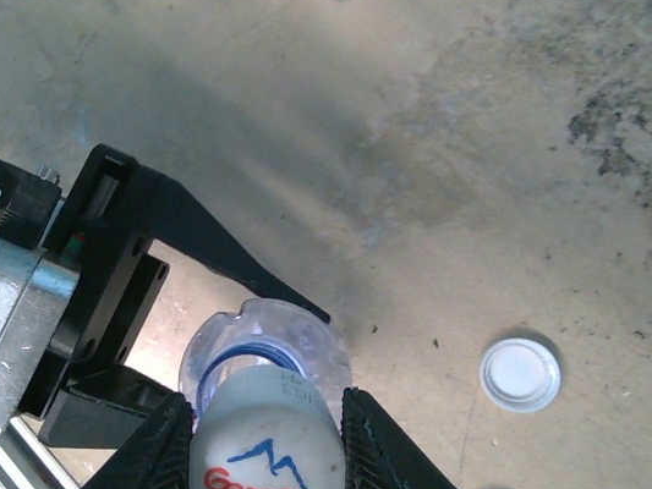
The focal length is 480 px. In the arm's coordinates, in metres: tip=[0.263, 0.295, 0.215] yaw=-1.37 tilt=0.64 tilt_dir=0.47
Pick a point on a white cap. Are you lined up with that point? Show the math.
White cap: pixel (267, 455)
Spot straight below the gripper: (268, 417)
Error right in the image: about 0.002 m
Error up in the image: about -0.004 m
Image right, in the arm's axes = (cos(yaw), sin(yaw)) = (cos(-1.37), sin(-1.37)) = (0.199, -0.980)
Image up, in the arm's axes = (-sin(yaw), cos(yaw)) = (0.980, 0.199)
Move = error right * image right + error up * image up = 0.002 * (0.199, -0.980) + (-0.004) * (0.980, 0.199) = (-0.004, -0.003) m
New position = tip + move = (0.263, 0.295) + (-0.004, -0.003) = (0.259, 0.292) m
Distance to move = sqrt((-0.004)^2 + (-0.003)^2) = 0.005 m
Lined up (within 0.02 m)? 0.005 < 0.02, so yes
